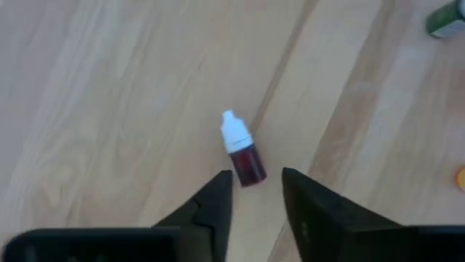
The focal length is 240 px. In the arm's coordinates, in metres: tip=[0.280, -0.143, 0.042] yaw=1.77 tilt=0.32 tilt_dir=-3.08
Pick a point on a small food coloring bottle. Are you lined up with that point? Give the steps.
Small food coloring bottle: at (242, 151)
Going straight down, the gripper lands at: (247, 161)
Error right in the image ≈ -0.003 m
Error up in the image ≈ 0.006 m
Image right, in the arm's axes = (cos(yaw), sin(yaw)) = (cos(1.77), sin(1.77)) = (-0.198, 0.980)
Image up, in the arm's axes = (-sin(yaw), cos(yaw)) = (-0.980, -0.198)
Move = error right × image right + error up × image up = -0.003 × (-0.198, 0.980) + 0.006 × (-0.980, -0.198) = (-0.005, -0.004) m
New position = tip + move = (0.280, -0.143) + (-0.005, -0.004) = (0.275, -0.147) m
Length of the move = √((-0.005)² + (-0.004)²) = 0.006 m
Lined up (within 0.02 m)? 0.006 < 0.02, so yes
